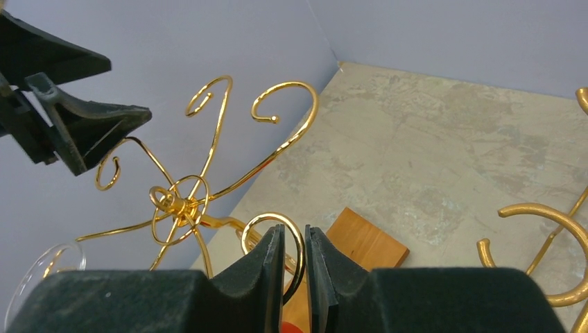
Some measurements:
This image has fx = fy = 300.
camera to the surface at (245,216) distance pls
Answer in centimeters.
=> Approx. 61.3 cm
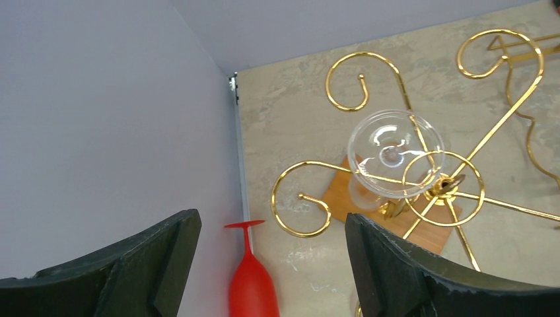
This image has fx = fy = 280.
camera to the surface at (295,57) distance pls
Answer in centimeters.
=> Approx. 60.4 cm
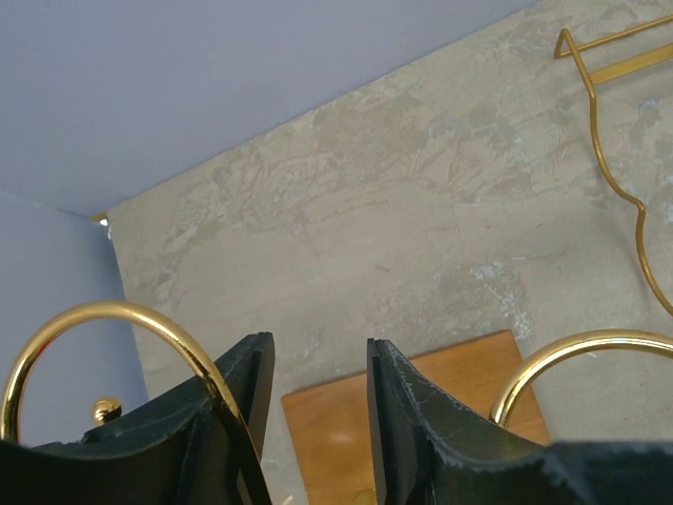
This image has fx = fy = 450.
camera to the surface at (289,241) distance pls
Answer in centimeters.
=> Approx. 46.0 cm
